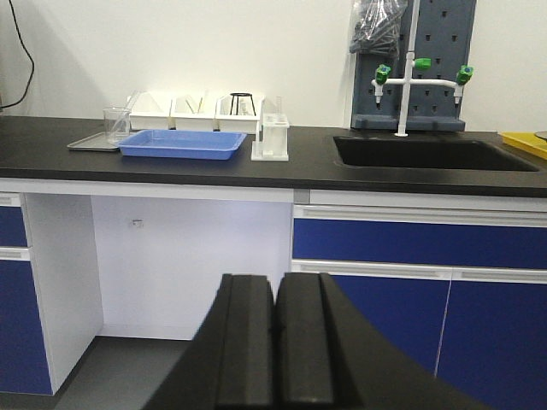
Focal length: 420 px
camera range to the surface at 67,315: 1.28 m
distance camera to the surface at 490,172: 1.06 m
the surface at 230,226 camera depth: 1.41 m
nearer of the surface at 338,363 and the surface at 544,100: The surface at 338,363
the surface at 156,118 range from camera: 1.47 m
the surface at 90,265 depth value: 1.42 m
